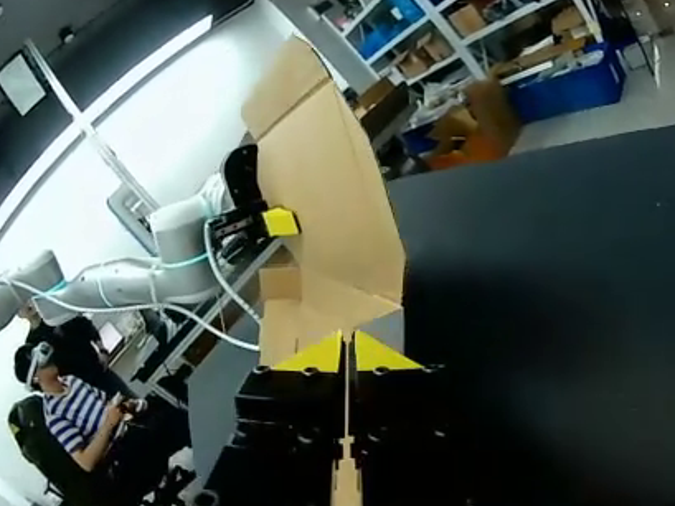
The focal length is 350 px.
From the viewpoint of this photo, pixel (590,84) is 1487 mm away.
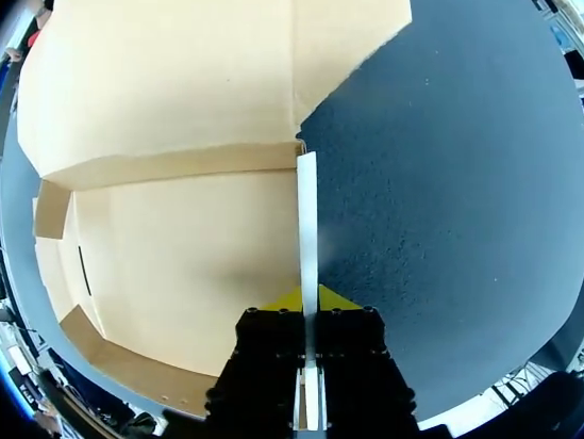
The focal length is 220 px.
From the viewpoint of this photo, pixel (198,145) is 100 mm away.
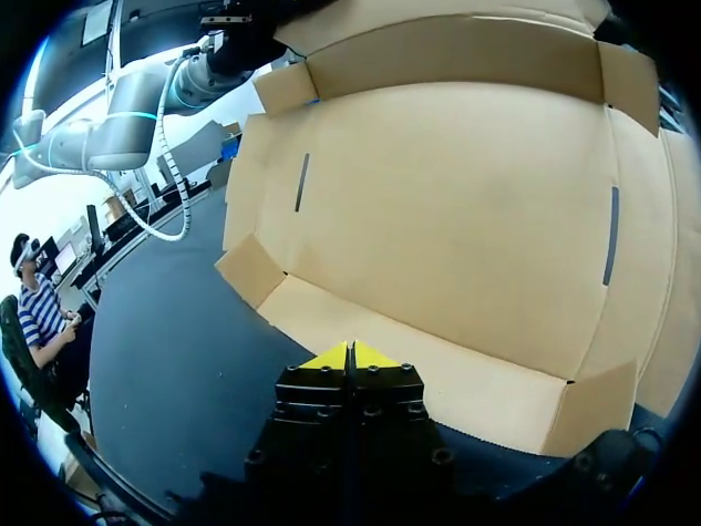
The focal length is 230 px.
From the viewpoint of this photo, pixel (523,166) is 81 mm away.
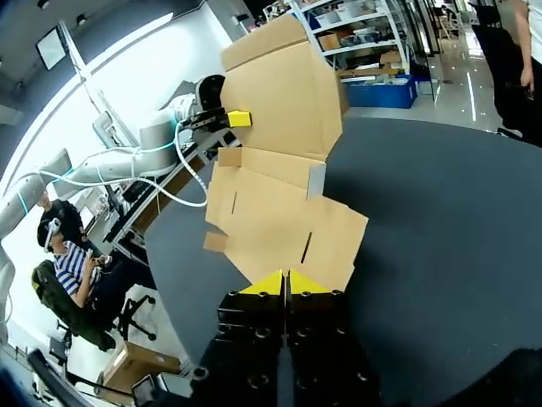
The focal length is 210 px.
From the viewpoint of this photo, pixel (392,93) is 1709 mm away.
